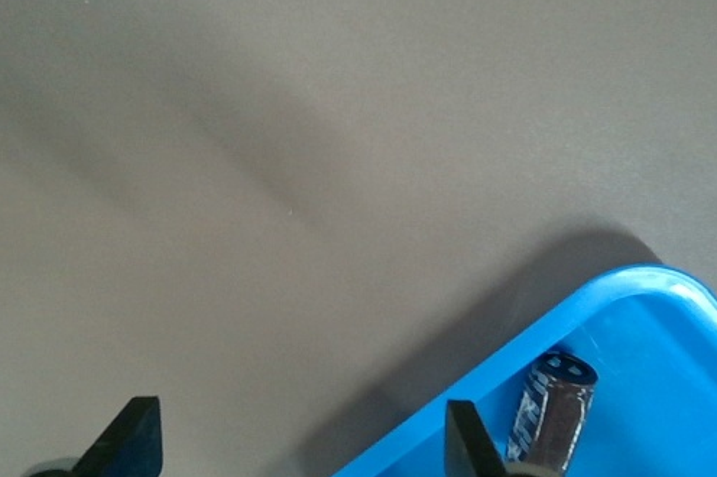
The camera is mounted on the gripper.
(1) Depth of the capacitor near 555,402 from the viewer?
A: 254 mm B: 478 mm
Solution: A
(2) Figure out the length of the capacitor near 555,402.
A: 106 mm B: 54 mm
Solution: B
